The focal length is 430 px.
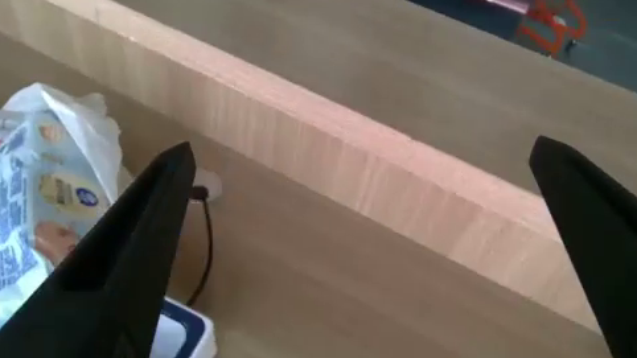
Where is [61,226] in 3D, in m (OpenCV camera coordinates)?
(-0.227, 0.042, 0.385)

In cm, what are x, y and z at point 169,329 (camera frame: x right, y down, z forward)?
(-13.4, 13.7, 39.4)

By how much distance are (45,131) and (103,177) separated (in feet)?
0.233

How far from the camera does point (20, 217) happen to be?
0.368m

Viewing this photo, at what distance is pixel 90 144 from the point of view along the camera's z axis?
0.469m

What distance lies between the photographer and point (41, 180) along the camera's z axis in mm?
403

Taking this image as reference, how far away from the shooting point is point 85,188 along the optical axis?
0.442 m

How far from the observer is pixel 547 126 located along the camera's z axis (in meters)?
0.364

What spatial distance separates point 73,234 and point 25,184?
0.202 feet

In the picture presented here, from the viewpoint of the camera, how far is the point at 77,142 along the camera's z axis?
0.463m

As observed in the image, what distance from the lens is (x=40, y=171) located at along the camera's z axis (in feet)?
1.340

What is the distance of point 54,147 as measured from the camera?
44.0cm

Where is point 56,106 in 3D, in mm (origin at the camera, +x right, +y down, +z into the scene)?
(-278, -77, 463)

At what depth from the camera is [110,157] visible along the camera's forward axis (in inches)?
19.00
